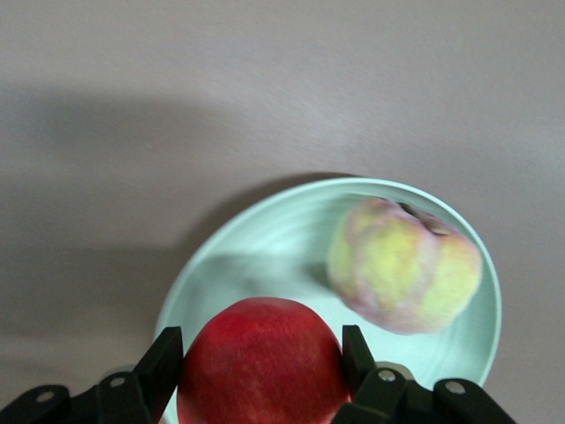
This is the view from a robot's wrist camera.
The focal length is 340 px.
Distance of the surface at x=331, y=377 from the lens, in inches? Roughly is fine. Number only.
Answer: 5
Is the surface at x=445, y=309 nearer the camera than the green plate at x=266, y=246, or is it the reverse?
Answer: surface at x=445, y=309
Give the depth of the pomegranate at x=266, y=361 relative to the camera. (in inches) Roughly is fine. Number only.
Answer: 5
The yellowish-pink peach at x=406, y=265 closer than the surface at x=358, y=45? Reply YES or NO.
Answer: YES
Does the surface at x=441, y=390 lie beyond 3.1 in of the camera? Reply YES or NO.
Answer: YES
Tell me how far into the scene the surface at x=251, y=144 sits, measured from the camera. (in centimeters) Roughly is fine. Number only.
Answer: 19
